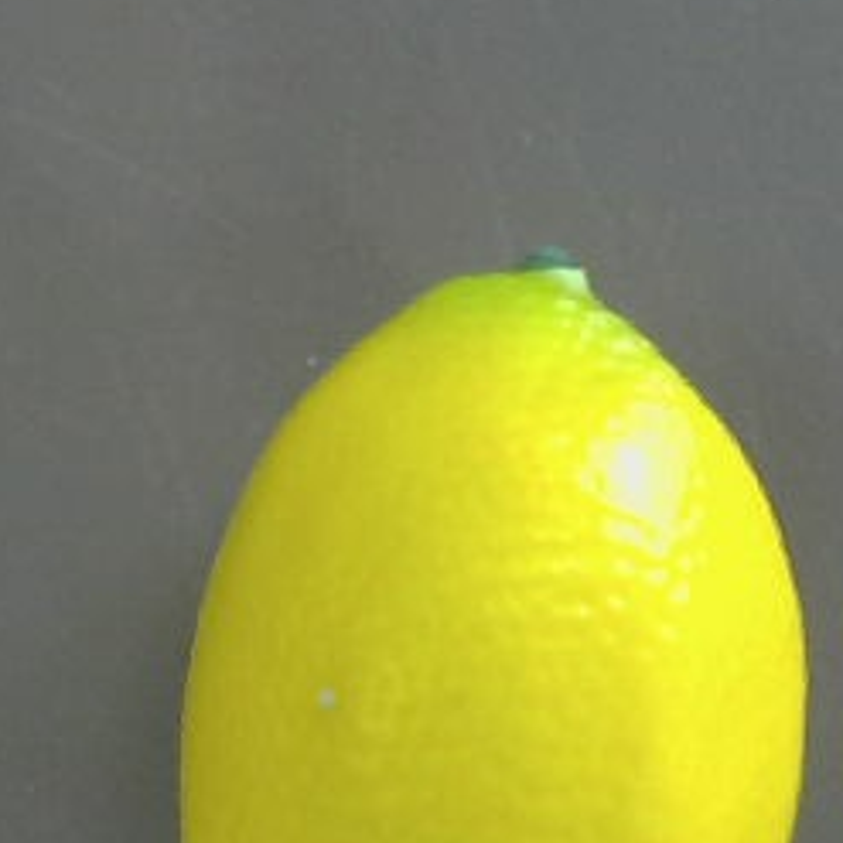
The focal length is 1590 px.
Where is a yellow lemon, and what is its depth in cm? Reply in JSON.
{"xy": [499, 684], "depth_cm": 14.7}
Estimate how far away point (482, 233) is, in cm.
21.3
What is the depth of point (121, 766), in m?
0.21
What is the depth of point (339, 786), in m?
0.15
